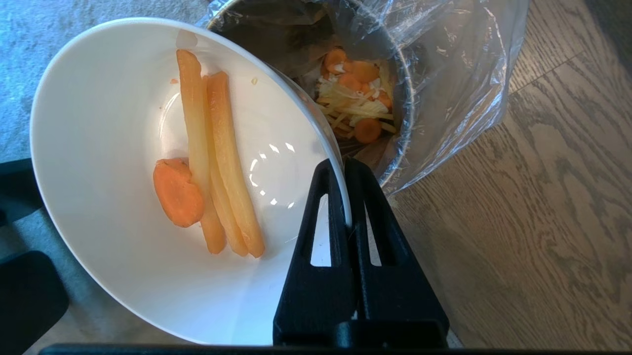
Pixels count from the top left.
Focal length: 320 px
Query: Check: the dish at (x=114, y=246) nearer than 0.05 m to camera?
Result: No.
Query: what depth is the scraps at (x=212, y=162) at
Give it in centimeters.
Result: About 13.2 cm.
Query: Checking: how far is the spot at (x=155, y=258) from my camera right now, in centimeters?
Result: About 14.2 cm.
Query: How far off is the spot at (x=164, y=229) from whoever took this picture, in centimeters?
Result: About 14.9 cm.
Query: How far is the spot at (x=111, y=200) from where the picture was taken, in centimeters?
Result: About 13.6 cm.
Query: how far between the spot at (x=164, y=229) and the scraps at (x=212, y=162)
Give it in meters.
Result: About 0.046 m.
